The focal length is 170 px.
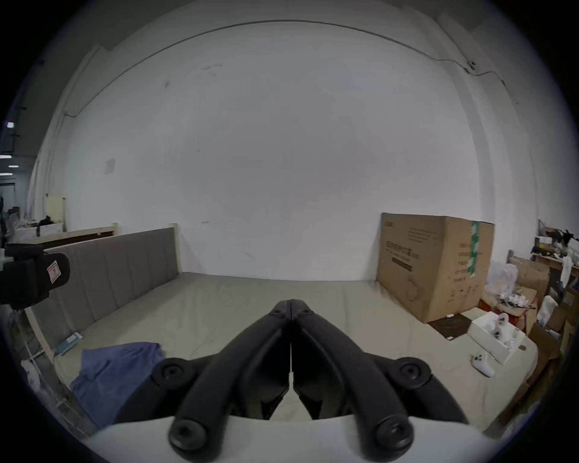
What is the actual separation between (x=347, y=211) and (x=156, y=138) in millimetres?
1698

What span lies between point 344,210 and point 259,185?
0.590 meters

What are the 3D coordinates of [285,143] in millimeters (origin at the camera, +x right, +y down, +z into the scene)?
(-27, -598, 1062)

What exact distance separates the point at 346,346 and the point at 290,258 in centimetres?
110.0

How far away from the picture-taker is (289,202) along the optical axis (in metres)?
1.110

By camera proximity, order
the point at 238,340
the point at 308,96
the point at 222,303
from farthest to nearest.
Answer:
the point at 308,96 > the point at 222,303 > the point at 238,340

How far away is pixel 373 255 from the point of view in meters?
1.140

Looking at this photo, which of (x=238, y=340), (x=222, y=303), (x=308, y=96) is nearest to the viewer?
(x=238, y=340)

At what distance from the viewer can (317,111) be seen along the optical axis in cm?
102.5

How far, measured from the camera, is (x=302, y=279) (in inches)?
45.97

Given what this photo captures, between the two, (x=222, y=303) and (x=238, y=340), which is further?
(x=222, y=303)

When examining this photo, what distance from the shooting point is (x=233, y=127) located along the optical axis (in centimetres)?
105.1

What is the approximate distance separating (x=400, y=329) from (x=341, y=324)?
0.267 meters

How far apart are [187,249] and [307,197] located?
0.977 meters

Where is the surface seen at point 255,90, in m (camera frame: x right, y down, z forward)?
(-0.263, -1.084, 1.008)

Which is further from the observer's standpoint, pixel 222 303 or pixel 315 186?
pixel 315 186

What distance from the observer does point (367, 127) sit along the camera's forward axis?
1026mm

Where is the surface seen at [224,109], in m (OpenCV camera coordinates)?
(-0.494, -0.937, 1.031)

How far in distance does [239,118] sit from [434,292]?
156.4cm

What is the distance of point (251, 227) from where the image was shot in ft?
3.720

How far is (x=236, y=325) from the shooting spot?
0.616 metres

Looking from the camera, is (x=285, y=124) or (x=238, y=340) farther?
(x=285, y=124)

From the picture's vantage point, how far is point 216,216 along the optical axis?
1.130 meters
